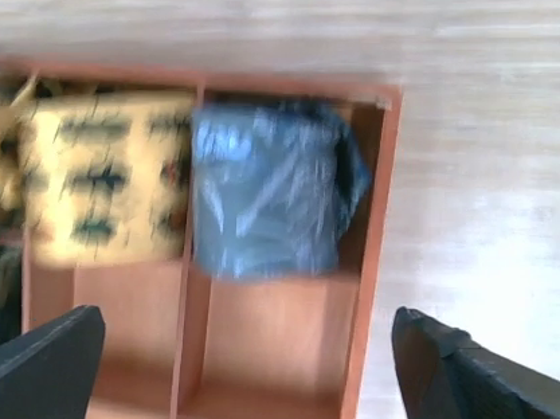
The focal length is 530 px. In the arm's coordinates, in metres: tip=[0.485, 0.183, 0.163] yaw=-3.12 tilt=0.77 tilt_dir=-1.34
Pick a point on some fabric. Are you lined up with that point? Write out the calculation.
Fabric: pixel (104, 156)
Where the gripper would land if it went straight down: (278, 279)
Gap right in the picture ≈ -0.071 m
Gap up in the picture ≈ 0.049 m
Picture right, in the arm's axes = (cos(yaw), sin(yaw)) = (cos(-3.12), sin(-3.12)) = (-1.000, -0.022)
Picture up, in the arm's axes = (-sin(yaw), cos(yaw)) = (0.022, -1.000)
Move = gap right · picture right + gap up · picture up = -0.071 · (-1.000, -0.022) + 0.049 · (0.022, -1.000) = (0.072, -0.047) m
Target = tip + move = (0.485, 0.183) + (0.072, -0.047) = (0.557, 0.136) m
Length of the move = √(0.072² + (-0.047)²) = 0.086 m
Lined up (within 0.02 m)? 0.086 ≥ 0.02, so no
